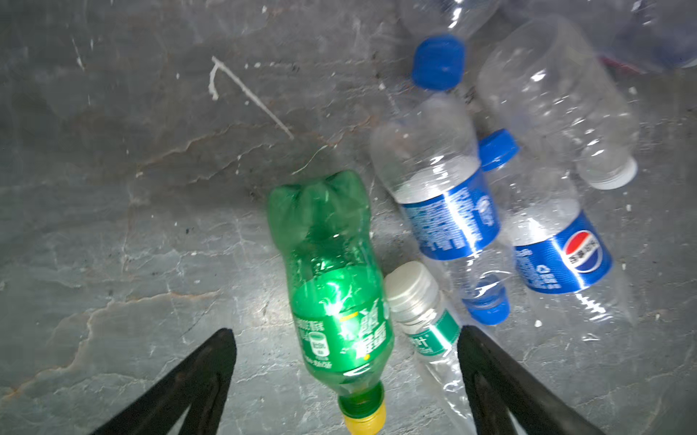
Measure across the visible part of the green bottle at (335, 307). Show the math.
Physical size ≈ 5.2 cm
Edge pixels: (293, 318), (382, 297)
Apparent size = √((382 - 293)² + (318 - 297)²) = 91 px
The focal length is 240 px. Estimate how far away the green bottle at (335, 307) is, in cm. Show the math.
Distance = focal length · physical size / apparent size = 240 · 5.2 / 91 = 13.7 cm
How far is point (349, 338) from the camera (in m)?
0.131
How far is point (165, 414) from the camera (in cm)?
6.1
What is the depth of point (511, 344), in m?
0.229
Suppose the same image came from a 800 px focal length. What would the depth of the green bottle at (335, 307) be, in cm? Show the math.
Distance = focal length · physical size / apparent size = 800 · 5.2 / 91 = 45.7 cm
